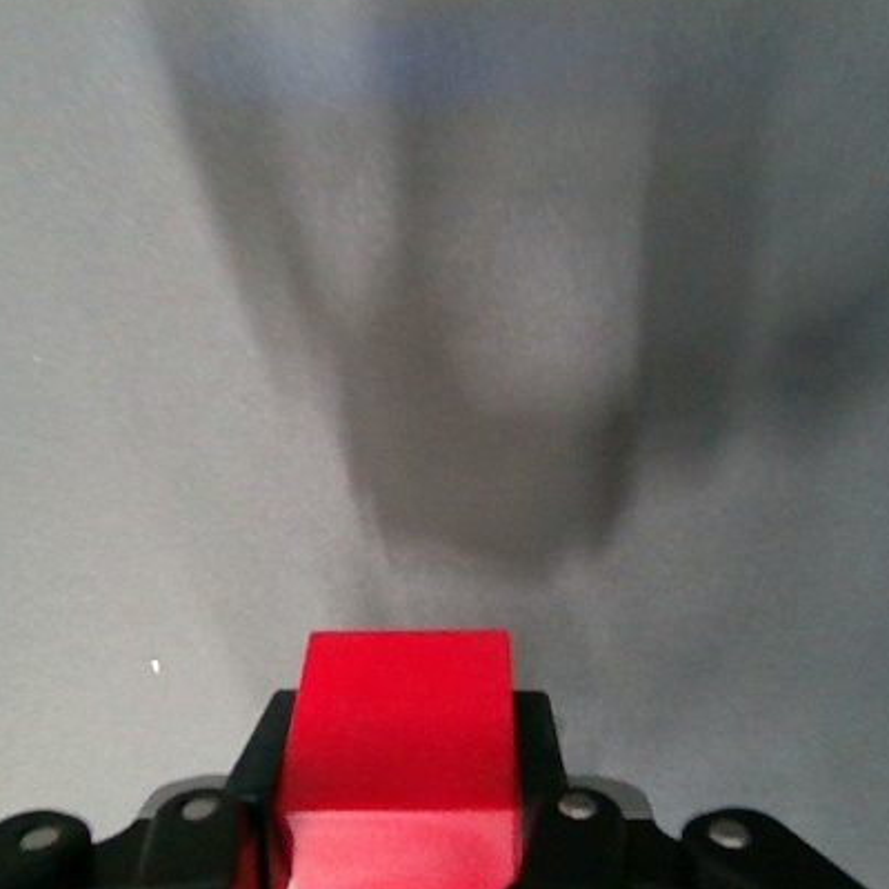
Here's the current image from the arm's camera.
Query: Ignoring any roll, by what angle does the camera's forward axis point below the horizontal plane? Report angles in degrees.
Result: 53
